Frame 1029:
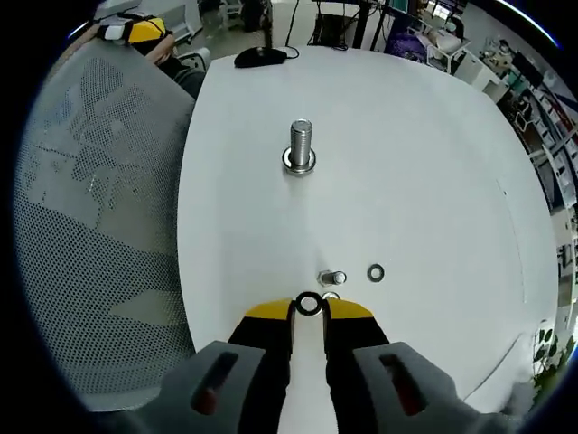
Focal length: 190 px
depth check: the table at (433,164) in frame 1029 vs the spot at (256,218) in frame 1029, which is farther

table at (433,164) in frame 1029

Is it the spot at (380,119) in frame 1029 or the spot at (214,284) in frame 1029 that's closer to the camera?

spot at (214,284) in frame 1029

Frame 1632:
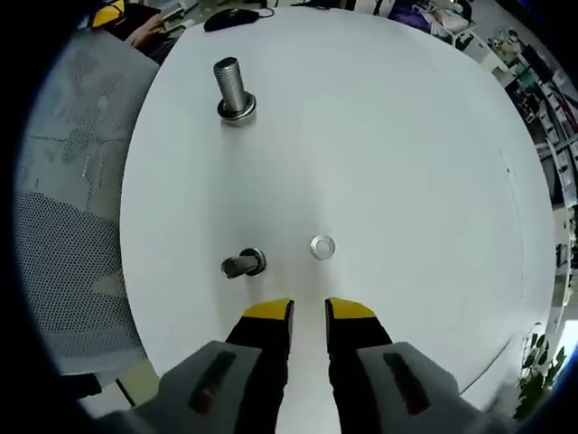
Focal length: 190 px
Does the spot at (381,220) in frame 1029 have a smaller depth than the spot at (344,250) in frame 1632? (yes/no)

no

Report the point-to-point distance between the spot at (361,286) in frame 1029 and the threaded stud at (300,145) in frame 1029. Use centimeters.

15.1

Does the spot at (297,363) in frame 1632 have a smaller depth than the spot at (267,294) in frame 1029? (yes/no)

yes

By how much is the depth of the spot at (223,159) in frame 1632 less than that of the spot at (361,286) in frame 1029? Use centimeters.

2.5

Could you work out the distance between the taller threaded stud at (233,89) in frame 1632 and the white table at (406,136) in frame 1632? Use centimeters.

17.7

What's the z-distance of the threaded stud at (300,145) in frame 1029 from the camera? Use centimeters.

17.0

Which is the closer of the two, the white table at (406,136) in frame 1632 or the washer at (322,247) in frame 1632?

washer

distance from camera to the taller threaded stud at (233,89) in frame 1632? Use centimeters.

11.9

